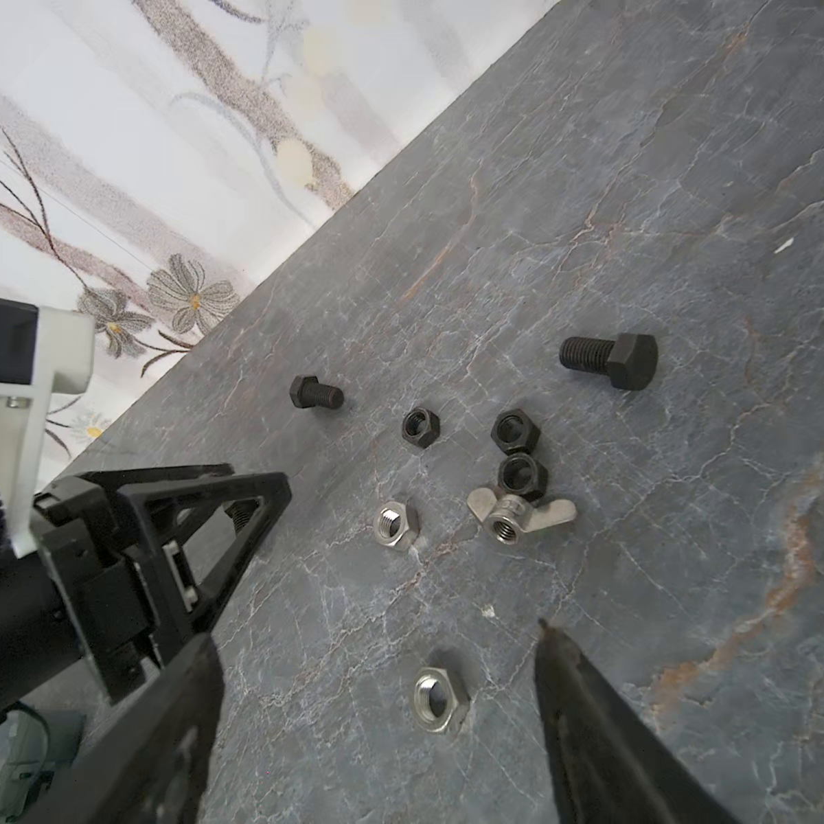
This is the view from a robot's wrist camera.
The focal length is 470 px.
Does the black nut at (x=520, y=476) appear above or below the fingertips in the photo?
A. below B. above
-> B
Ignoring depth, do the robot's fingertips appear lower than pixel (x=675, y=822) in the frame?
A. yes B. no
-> B
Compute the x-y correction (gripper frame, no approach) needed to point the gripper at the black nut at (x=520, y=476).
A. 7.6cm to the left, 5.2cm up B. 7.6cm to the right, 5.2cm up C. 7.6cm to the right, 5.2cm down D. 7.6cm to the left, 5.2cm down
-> C
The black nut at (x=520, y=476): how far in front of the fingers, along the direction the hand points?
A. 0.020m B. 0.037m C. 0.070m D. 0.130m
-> D
